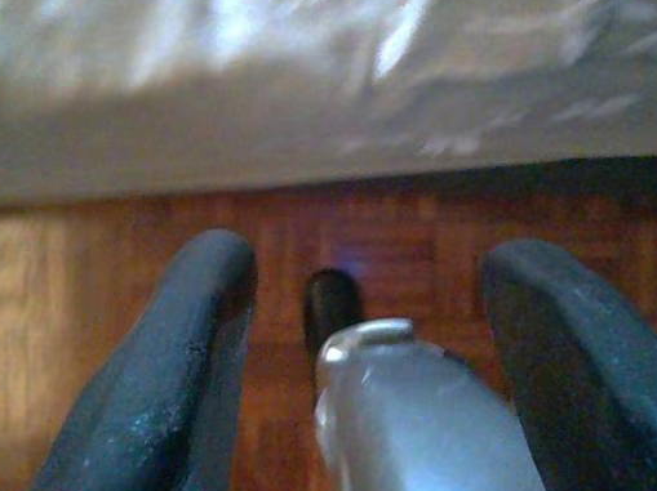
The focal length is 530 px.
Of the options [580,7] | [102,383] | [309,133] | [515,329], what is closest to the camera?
[102,383]

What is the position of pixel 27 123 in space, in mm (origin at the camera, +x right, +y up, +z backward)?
(-157, 64, -268)

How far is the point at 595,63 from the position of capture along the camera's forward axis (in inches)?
9.68

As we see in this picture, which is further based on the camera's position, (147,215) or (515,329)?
(147,215)

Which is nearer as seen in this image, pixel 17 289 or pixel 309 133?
pixel 309 133

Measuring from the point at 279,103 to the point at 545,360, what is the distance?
21.7 centimetres

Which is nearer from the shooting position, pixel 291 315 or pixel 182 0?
pixel 182 0

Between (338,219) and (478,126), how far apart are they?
368 mm

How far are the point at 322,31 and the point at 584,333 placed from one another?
0.209m

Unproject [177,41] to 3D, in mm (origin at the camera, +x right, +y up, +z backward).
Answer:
(-71, 96, -241)

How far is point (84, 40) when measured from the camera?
23.6 cm

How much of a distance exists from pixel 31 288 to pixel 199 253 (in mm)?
663

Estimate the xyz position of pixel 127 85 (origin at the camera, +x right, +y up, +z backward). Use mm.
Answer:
(-99, 78, -251)

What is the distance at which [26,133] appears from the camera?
0.279 metres

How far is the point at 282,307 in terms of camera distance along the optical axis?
0.662m

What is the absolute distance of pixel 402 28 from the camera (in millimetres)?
228

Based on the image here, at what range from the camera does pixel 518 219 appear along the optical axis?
2.194 ft

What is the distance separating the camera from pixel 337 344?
1.178 feet

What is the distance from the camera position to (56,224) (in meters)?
0.646

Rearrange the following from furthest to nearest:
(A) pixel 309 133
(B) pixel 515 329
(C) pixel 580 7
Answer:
(A) pixel 309 133
(C) pixel 580 7
(B) pixel 515 329

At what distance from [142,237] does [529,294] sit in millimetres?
623

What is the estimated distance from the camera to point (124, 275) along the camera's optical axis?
650 millimetres

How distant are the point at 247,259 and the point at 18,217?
666mm
